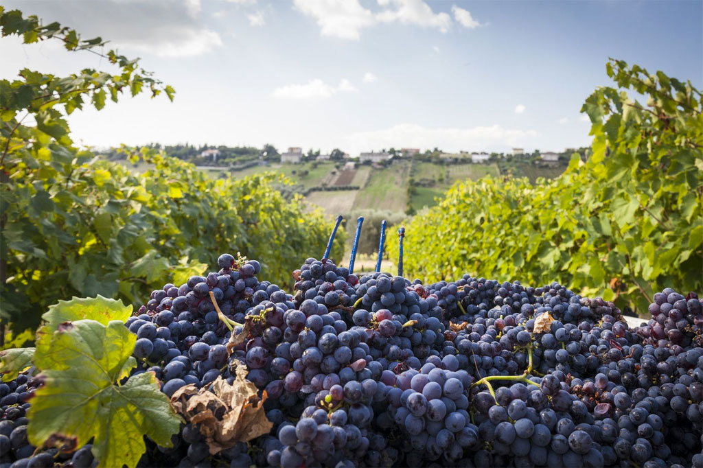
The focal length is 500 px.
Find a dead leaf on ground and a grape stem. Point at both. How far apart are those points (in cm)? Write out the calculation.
Dead leaf on ground: pixel (224, 410), depth ≈ 35.8 cm
Grape stem: pixel (501, 377), depth ≈ 41.9 cm
Difference in the image plane ≈ 21.8 cm
Depth difference = 41.9 − 35.8 = 6.1 cm
Straight-line distance = √(difference in the image plane² + depth difference²) = √(21.8² + 6.1²) = 22.6 cm
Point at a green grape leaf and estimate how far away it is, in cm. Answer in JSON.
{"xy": [97, 396], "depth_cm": 36.0}
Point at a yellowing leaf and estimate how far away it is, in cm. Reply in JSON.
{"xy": [78, 313], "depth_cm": 42.8}
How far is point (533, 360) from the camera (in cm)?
48.7
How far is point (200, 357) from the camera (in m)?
0.415
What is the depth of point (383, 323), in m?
0.430
